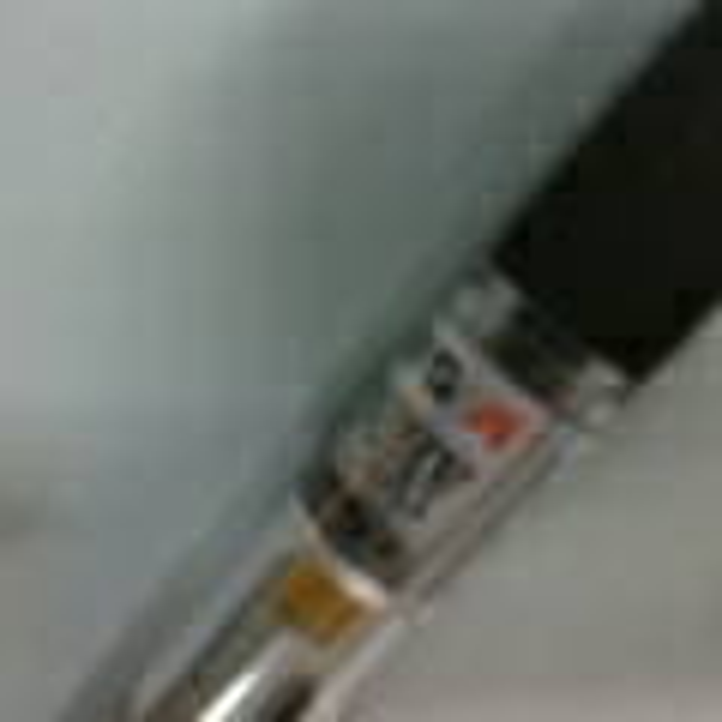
What is the distance between the camera and the surface at column 27, row 634?

It's roughly 6.7 cm from the lens.

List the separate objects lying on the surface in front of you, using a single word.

Pen

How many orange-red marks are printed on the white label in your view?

Just one

Using depth, how far is the surface at column 550, row 424 from the pen at pixel column 454, row 436?

0.5 cm or so.

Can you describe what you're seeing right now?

I see a blurry close-up of a slim, clear object like a pen or marker, with a black section at one end and a printed label, lying diagonally on a pale grey surface.

The pen at pixel column 454, row 436 is how far from the camera?

Approximately 5.0 cm.

please estimate depth for the surface at column 141, row 484

Estimated at 6.3 cm.

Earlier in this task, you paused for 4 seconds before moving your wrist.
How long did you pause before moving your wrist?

4 seconds

